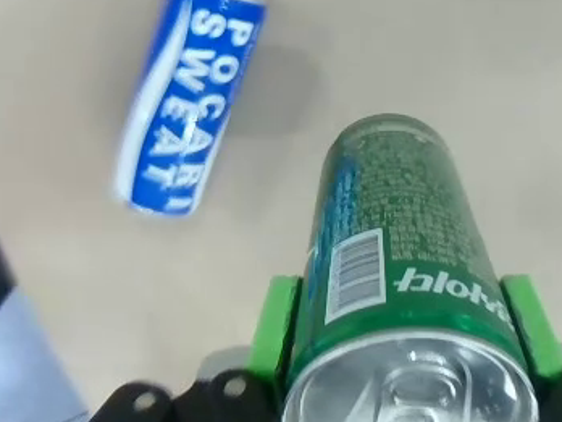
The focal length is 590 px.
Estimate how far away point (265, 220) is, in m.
0.36
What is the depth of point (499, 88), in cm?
33.4
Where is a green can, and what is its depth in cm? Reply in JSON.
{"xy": [412, 396], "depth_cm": 10.7}
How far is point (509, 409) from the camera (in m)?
0.10
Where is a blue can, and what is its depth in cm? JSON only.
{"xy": [207, 34], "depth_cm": 27.8}
